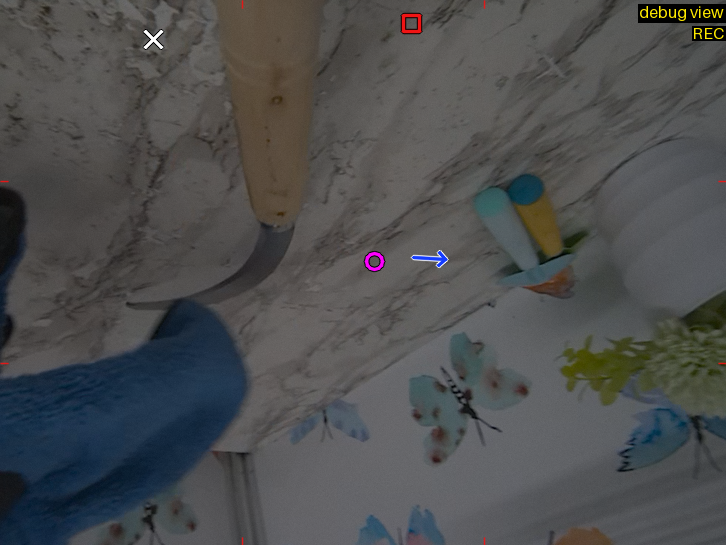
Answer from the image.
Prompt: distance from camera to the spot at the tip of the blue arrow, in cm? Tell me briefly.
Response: The depth is 46.0 cm.

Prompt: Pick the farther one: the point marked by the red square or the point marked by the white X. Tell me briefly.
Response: the point marked by the red square

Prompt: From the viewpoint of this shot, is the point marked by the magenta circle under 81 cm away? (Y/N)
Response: Y

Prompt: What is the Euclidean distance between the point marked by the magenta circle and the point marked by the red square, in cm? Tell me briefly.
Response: Close to 20.4 cm.

